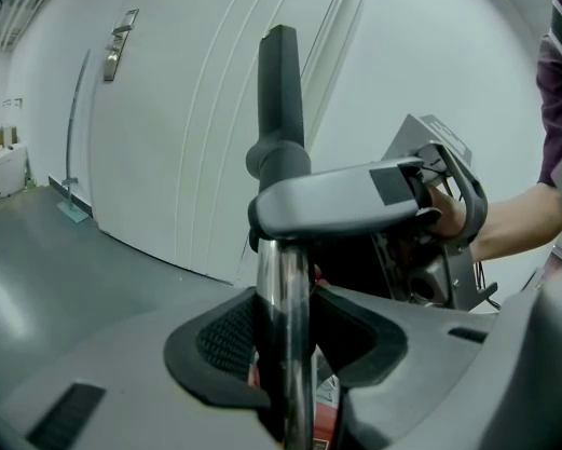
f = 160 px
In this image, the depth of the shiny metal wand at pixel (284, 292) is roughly 0.098 m.
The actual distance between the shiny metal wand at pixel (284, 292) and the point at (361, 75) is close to 0.630 m.
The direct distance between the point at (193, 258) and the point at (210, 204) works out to 0.291 m.
